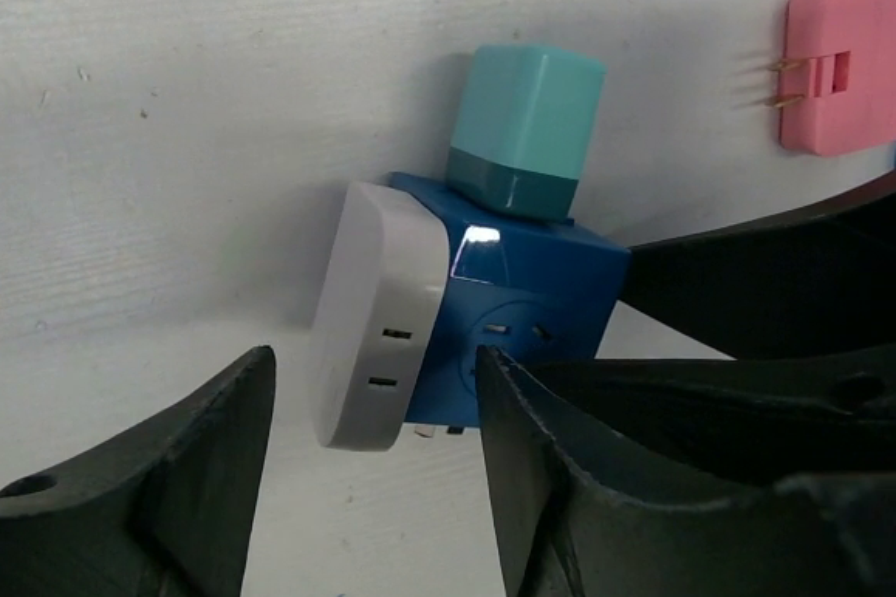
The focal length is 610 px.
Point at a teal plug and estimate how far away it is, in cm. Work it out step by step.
Pixel: (519, 146)
Opposite edges: (502, 212), (544, 47)
Size in the image = √((544 - 502)² + (212 - 47)²) = 170 px
True size ≈ 4.3 cm
Depth = focal length × true size / size in the image = 610 × 4.3 / 170 = 15.4 cm
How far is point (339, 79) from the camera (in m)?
0.19
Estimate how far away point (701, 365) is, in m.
0.13
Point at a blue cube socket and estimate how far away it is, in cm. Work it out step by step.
Pixel: (533, 286)
Opposite edges: (446, 425), (510, 218)
Size in the image = √((510 - 446)² + (425 - 218)²) = 217 px
True size ≈ 5.9 cm
Depth = focal length × true size / size in the image = 610 × 5.9 / 217 = 16.6 cm
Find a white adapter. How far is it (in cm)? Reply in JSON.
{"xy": [389, 263], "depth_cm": 13.7}
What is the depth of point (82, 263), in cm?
18.1
